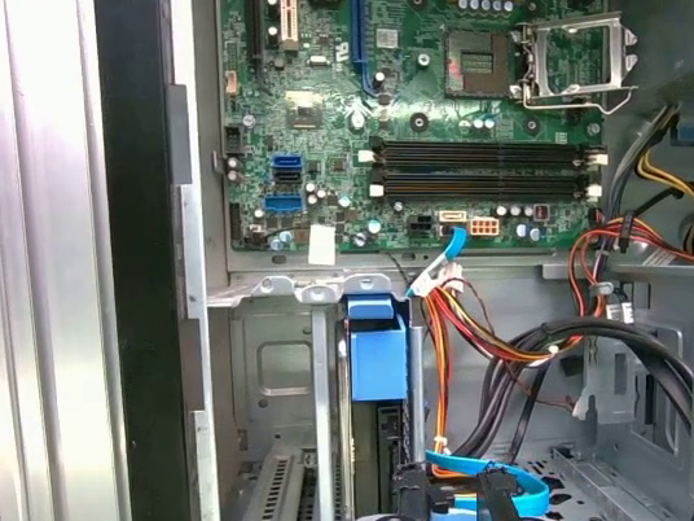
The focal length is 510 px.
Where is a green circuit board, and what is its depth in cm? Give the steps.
Position in the image: (301, 103)
Edge pixels: (224, 119), (601, 119)
Size in the image = 601 - 224 = 377 px
Real size ~ 24.5 cm
Depth = focal length * real size / size in the image = 510 * 24.5 / 377 = 33.1 cm
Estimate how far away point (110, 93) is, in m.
0.158
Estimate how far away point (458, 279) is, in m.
0.320
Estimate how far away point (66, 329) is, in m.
0.324
